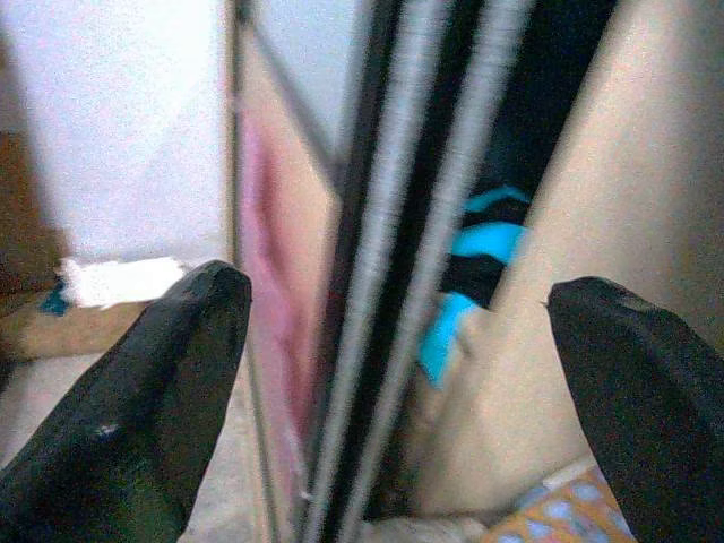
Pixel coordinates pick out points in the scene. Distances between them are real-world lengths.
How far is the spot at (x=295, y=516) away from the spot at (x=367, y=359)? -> roughly 24.6 cm
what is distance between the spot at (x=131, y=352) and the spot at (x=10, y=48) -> roughly 105.0 cm
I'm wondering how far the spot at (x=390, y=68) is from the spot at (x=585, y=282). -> roughly 14.8 cm
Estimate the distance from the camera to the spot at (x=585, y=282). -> roughly 9.1 cm
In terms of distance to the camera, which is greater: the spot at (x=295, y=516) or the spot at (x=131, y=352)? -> the spot at (x=295, y=516)
